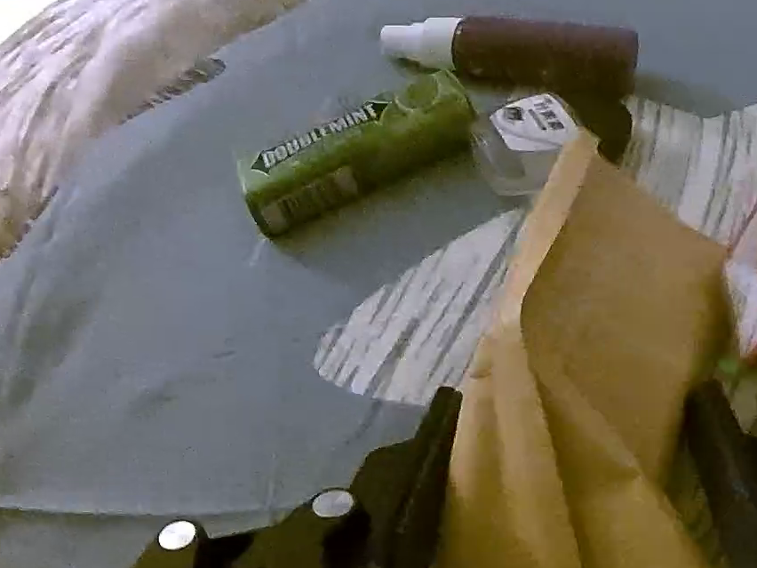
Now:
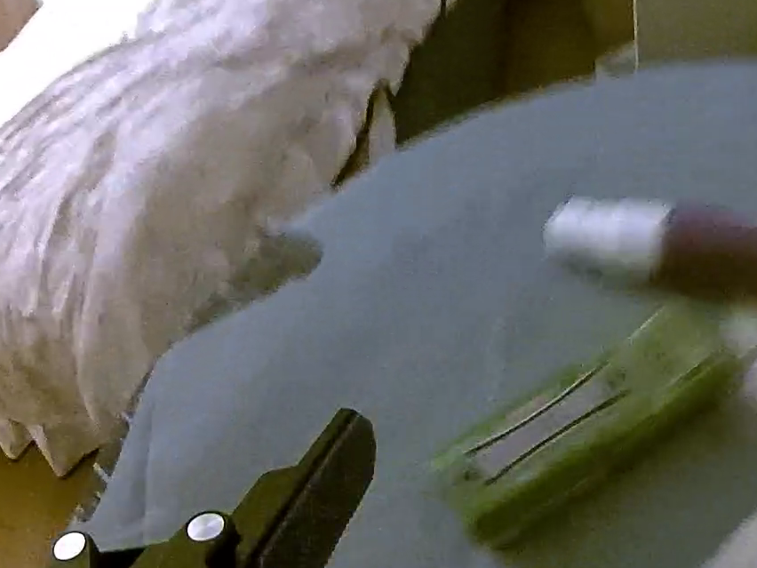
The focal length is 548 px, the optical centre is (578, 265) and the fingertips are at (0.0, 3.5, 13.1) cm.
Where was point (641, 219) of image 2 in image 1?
[445, 21]
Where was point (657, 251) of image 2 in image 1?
[454, 43]
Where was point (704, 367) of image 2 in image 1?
[448, 107]
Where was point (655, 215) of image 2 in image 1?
[456, 20]
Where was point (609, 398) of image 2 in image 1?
[364, 122]
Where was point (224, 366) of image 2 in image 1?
[136, 137]
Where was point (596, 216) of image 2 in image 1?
[417, 23]
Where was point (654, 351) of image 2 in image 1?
[408, 95]
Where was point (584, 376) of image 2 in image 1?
[355, 110]
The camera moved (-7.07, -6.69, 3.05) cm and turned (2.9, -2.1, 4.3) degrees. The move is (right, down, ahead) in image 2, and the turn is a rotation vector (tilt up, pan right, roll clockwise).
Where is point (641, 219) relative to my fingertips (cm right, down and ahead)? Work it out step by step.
In image 1: (445, 21)
Lens distortion: too large to triangulate
Estimated depth ≈ 17.0 cm
Right of the camera = (x − centre x) × depth / focal length = (641 − 578) × 17.0 / 548 = 2.0 cm
Down from the camera = (y − centre y) × depth / focal length = (219 − 265) × 17.0 / 548 = -1.4 cm
From the fingertips = (right, down, depth) − fingertips = (2.0, -1.4, 17.0) − (0.0, 3.5, 13.1) = (2.0, -4.9, 3.9) cm
If I closed now, would that point be between the fingertips? no
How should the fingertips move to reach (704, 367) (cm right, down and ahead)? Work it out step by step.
In image 1: (448, 107)
Lens distortion: small
With the camera's turn undone = (448, 107) rotated by (-2.9, 2.1, -4.3) degrees = (460, 147)
Shift in x = 460 − 704 = -244 px
Pixels from centre = 460 − 578 = -118 px
Depth = (focal length × move right − pixels from centre × move ahead) / shift = (548 × (-7.07) − (-118) × 3.05) / (-244) = (-3874.36 − (-359.9)) / (-244) = -3514.46 / (-244) = 14.4 cm
Right of the camera = (x − centre x) × depth / focal length = (704 − 578) × 14.4 / 548 = 3.3 cm
Down from the camera = (y − centre y) × depth / focal length = (367 − 265) × 14.4 / 548 = 2.7 cm
From the fingertips = (right, down, depth) − fingertips = (3.3, 2.7, 14.4) − (0.0, 3.5, 13.1) = (3.3, -0.8, 1.3) cm
If I closed now, would that point be between the fingertips? maybe
